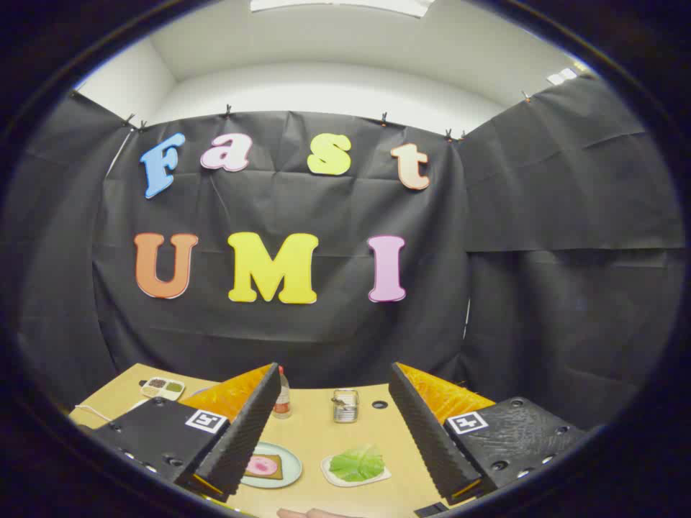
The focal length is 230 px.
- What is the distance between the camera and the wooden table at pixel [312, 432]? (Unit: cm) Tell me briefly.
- Its depth is about 46.9 cm.
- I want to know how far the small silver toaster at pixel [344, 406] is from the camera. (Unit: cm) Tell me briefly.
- 53.7 cm from the camera.
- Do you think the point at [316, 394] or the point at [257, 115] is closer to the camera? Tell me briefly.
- The point at [316, 394].
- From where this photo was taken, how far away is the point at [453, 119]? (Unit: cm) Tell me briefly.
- 104.3 cm or so.
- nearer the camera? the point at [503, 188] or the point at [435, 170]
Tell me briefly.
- Closer: the point at [503, 188]
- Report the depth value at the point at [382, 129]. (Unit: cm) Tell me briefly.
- 98.3 cm.
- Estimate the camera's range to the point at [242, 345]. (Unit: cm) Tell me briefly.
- I'd say 80.4 cm.
